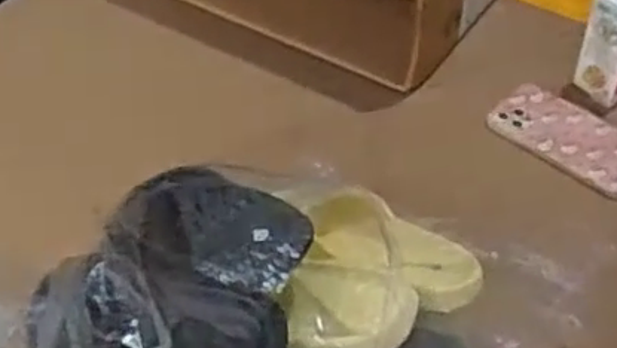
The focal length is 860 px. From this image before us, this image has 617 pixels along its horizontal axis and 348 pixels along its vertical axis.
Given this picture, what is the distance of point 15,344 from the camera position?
76.1 centimetres

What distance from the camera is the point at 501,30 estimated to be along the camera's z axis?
941 millimetres

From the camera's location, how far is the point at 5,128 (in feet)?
3.62

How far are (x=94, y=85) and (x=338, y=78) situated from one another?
338 millimetres

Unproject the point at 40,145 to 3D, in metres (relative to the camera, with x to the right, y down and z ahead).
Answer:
(-0.355, -0.038, 1.122)

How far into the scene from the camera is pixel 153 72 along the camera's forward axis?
1.13 m

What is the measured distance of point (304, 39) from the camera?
3.380 feet

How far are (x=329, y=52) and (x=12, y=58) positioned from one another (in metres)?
0.41

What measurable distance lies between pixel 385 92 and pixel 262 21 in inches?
7.25

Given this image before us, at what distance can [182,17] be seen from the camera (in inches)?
43.21

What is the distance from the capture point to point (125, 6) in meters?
1.11

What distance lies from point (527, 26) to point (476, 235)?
0.763ft

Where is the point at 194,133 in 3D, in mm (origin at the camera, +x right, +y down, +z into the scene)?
(-154, -55, 1149)

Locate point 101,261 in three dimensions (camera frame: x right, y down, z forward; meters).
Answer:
(-0.168, 0.070, 0.701)

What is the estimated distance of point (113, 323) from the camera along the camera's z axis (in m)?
0.67

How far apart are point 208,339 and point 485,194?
1.325 ft

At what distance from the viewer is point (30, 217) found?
3.700 feet
